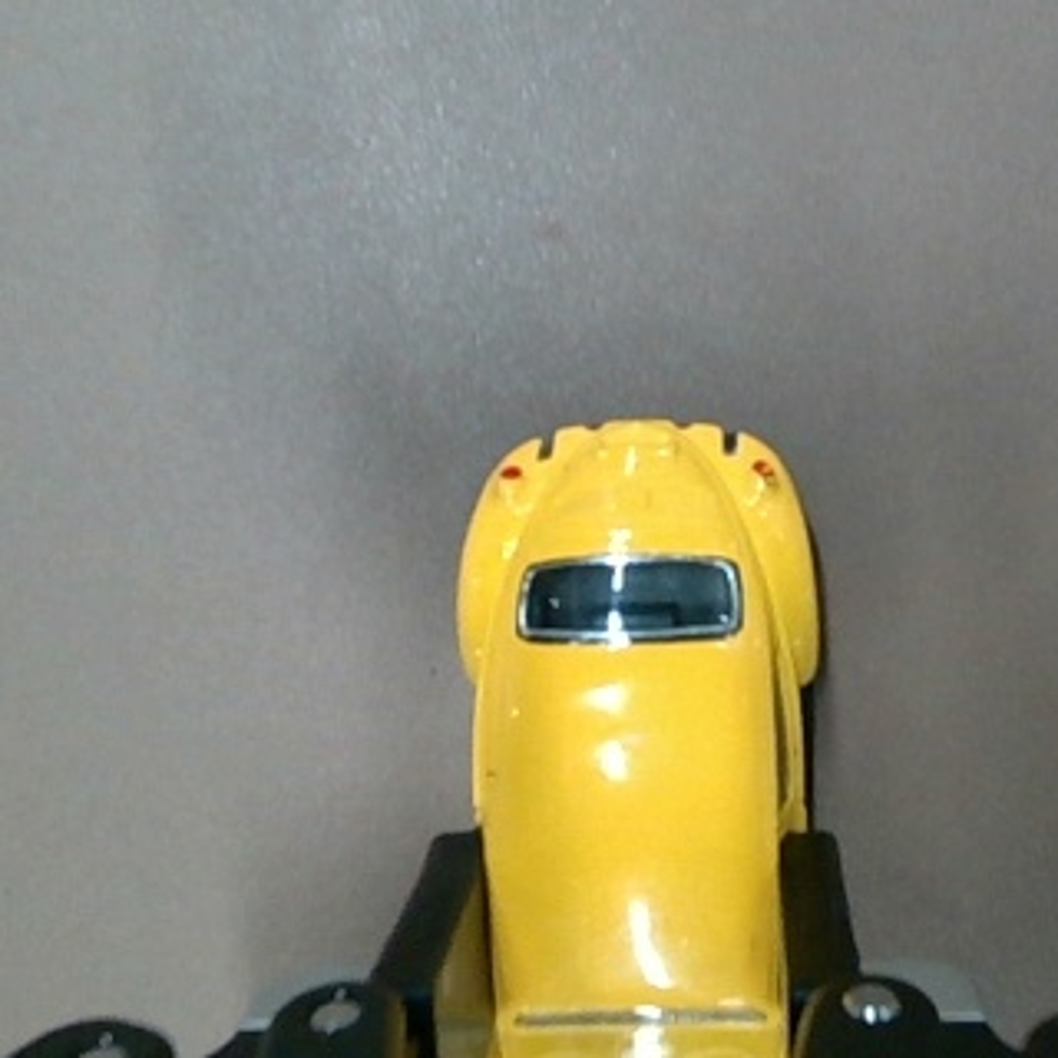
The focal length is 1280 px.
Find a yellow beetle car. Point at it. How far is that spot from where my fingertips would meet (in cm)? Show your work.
Where the fingertips would meet: at (637, 894), depth ≈ 16.4 cm
Yellow beetle car: at (636, 580), depth ≈ 14.9 cm
Ahead = object depth − fingertip depth = 14.9 − 16.4 = -1.5 cm
Right of the fingertips ≈ 0.1 cm
Down from the fingertips ≈ -4.2 cm
Total distance = √(ahead² + right² + down²) = √((-1.5)² + 0.1² + (-4.2)²) = 4.5 cm
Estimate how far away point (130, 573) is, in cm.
18.3
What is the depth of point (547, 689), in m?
0.15
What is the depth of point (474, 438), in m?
0.18
